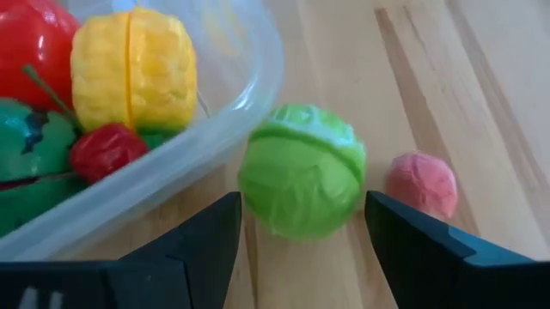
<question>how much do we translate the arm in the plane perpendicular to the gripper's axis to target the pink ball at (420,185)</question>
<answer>4.6 cm to the right, 0.6 cm up</answer>
